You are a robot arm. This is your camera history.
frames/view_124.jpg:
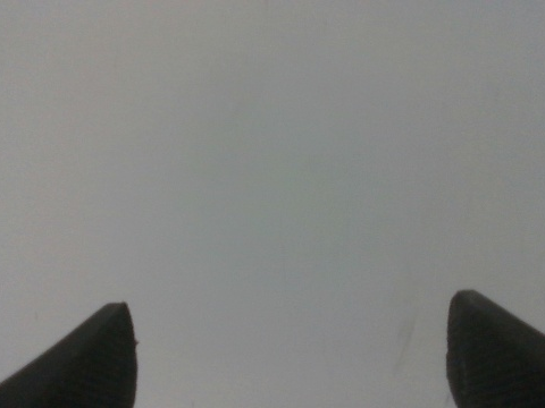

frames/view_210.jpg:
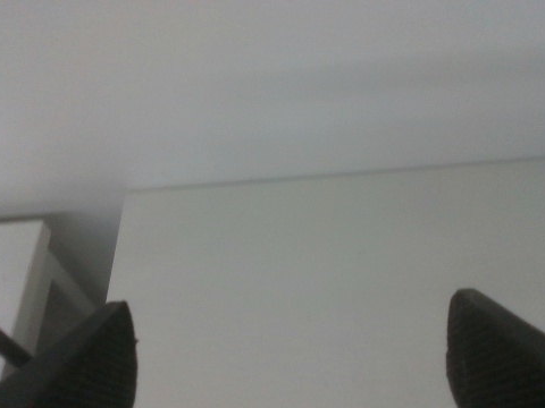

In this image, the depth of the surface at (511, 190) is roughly sixty-two centimetres.
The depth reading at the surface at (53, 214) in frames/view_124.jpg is thirty-one centimetres.
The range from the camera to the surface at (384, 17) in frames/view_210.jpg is forty-eight centimetres.
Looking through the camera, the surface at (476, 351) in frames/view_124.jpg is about ten centimetres away.
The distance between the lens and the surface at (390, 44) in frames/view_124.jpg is twenty-nine centimetres.
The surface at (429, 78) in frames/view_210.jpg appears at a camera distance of fifty-three centimetres.
